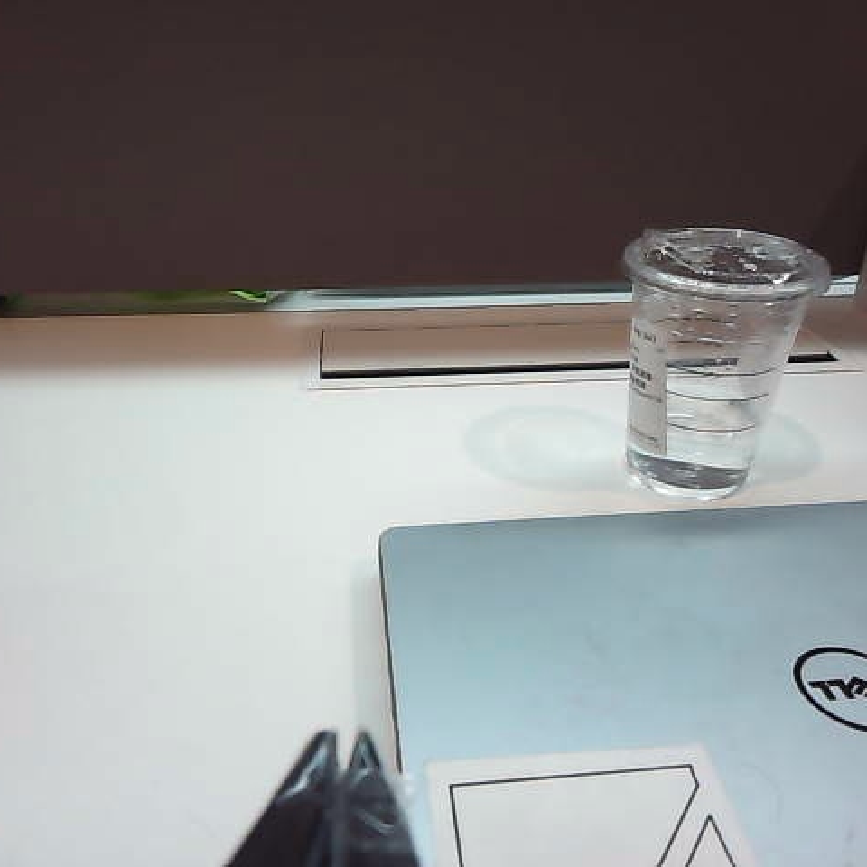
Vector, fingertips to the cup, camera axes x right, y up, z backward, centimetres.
(14.1, 10.1, -27.2)
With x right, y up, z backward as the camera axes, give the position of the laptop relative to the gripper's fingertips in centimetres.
(15.1, -3.9, -21.2)
